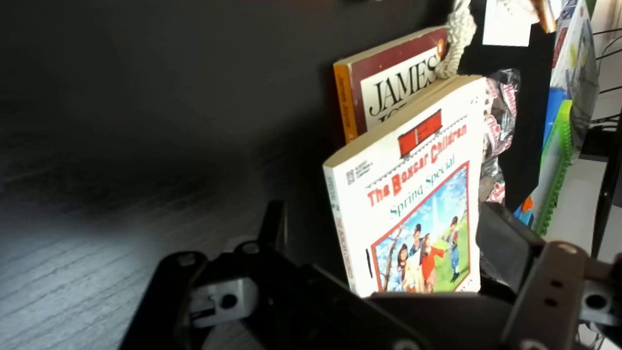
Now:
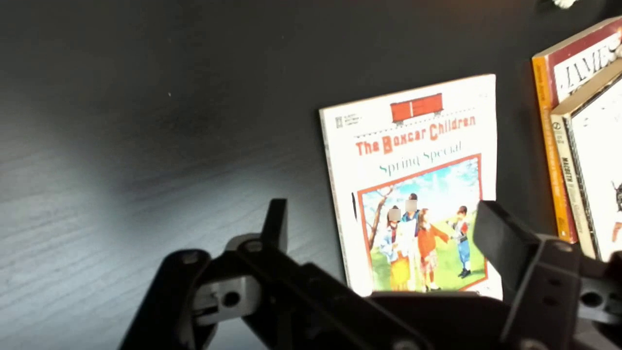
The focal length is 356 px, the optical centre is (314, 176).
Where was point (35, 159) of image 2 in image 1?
out of view
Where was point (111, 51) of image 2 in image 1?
out of view
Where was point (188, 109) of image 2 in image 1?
out of view
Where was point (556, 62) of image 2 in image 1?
[363, 75]
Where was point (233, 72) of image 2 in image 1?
out of view
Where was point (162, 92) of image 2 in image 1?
out of view
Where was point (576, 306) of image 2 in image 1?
on the gripper
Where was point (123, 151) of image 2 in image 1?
out of view
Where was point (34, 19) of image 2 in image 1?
out of view
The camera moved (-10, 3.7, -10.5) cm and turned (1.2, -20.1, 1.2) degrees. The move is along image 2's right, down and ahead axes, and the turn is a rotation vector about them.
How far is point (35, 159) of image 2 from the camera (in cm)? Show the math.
In image 1: out of view, so can't triangulate
Depth ≈ 16.5 cm
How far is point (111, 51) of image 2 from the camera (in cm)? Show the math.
In image 1: out of view, so can't triangulate
Depth ≈ 17.0 cm
